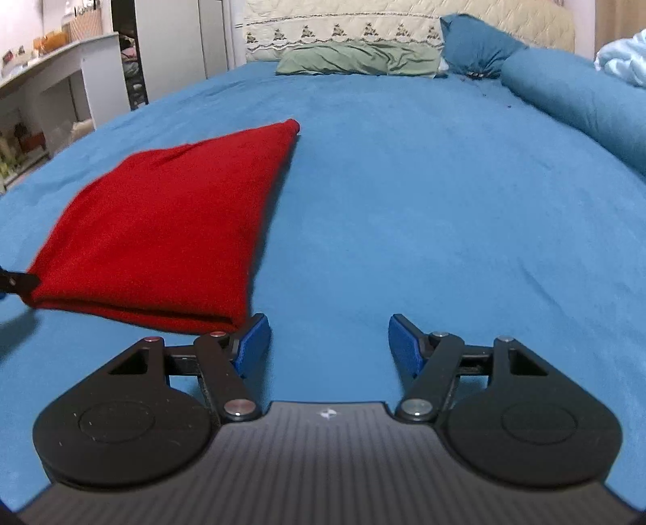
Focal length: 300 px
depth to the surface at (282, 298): 6 inches
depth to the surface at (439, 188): 10 inches
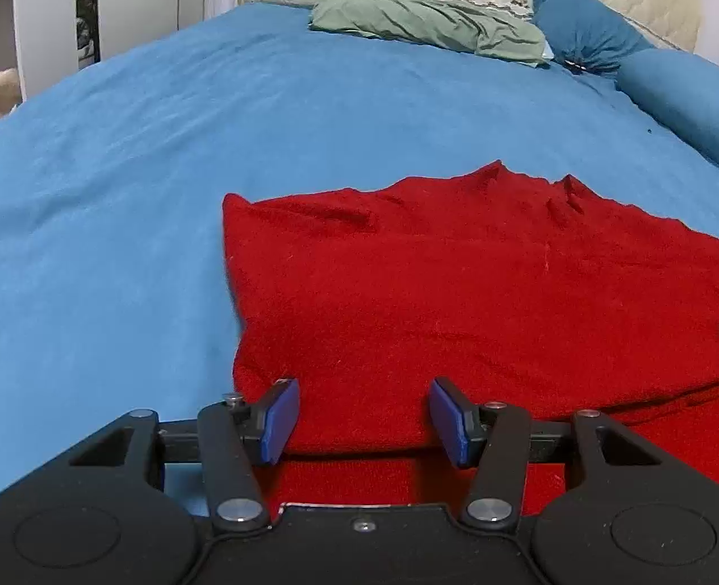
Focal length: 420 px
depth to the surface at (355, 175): 12 inches
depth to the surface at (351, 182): 11 inches
